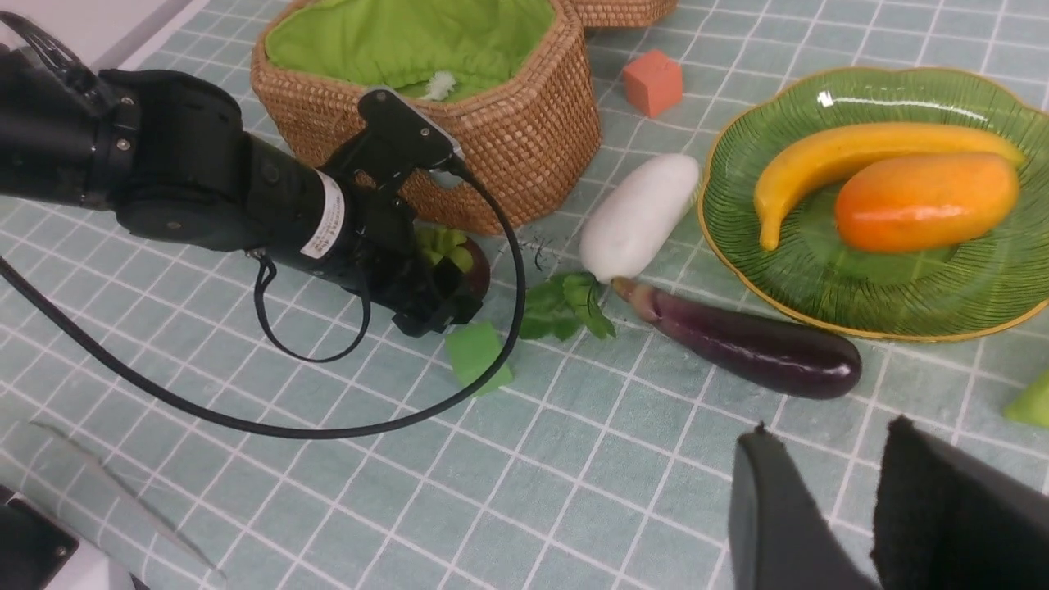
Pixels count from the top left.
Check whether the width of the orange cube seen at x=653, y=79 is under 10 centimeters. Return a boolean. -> True
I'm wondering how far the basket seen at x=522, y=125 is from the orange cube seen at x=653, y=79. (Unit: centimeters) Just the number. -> 16.4
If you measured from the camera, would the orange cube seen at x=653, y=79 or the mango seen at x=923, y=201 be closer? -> mango
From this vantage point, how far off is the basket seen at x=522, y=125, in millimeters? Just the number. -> 530
